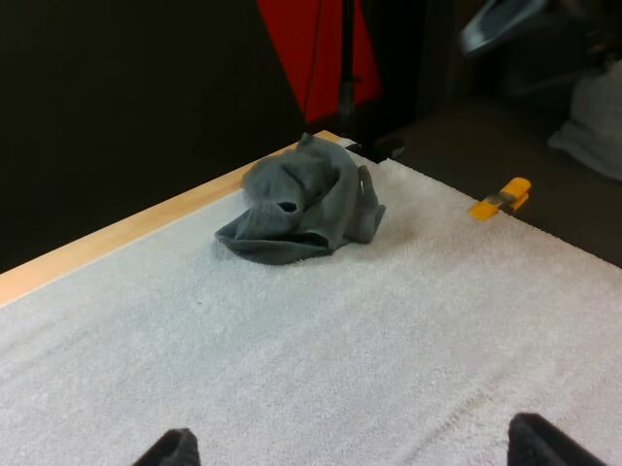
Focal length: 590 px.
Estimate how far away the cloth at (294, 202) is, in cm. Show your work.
Actual size ~ 16.9 cm
Edge pixels: (244, 178), (371, 240)
Apparent size = sqrt((371 - 244)**2 + (240 - 178)**2) = 141 px
Depth = focal length * actual size / apparent size = 590 * 16.9 / 141 = 70.7 cm
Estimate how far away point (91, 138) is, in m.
0.899
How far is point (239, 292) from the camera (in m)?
0.581
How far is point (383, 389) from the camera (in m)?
0.506
